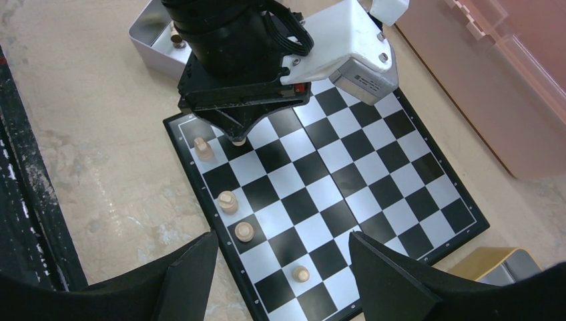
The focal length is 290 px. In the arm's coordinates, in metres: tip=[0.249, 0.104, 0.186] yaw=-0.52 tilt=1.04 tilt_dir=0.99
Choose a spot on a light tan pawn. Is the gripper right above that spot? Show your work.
Light tan pawn: at (227, 198)
Going straight down, the gripper lands at: (266, 244)
Offset right in the picture ≈ -0.040 m
Offset up in the picture ≈ 0.043 m
Picture right, in the arm's axes = (cos(yaw), sin(yaw)) = (cos(-0.52), sin(-0.52)) = (0.868, -0.497)
Picture up, in the arm's axes = (-sin(yaw), cos(yaw)) = (0.497, 0.868)
Move = offset right * picture right + offset up * picture up = -0.040 * (0.868, -0.497) + 0.043 * (0.497, 0.868) = (-0.013, 0.057) m
Target = tip + move = (0.249, 0.104) + (-0.013, 0.057) = (0.236, 0.161) m
Length of the move = sqrt((-0.013)^2 + 0.057^2) = 0.058 m
Lined up (within 0.02 m)? 0.058 >= 0.02, so no
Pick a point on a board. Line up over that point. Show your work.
Board: at (338, 170)
Going straight down, the gripper lands at: (266, 244)
Offset right in the picture ≈ 0.081 m
Offset up in the picture ≈ 0.083 m
Picture right, in the arm's axes = (cos(yaw), sin(yaw)) = (cos(-0.52), sin(-0.52)) = (0.868, -0.497)
Picture up, in the arm's axes = (-sin(yaw), cos(yaw)) = (0.497, 0.868)
Move = offset right * picture right + offset up * picture up = 0.081 * (0.868, -0.497) + 0.083 * (0.497, 0.868) = (0.112, 0.032) m
Target = tip + move = (0.249, 0.104) + (0.112, 0.032) = (0.361, 0.136) m
Length of the move = sqrt(0.112^2 + 0.032^2) = 0.116 m
Lined up already (within 0.02 m)? 0.116 >= 0.02, so no
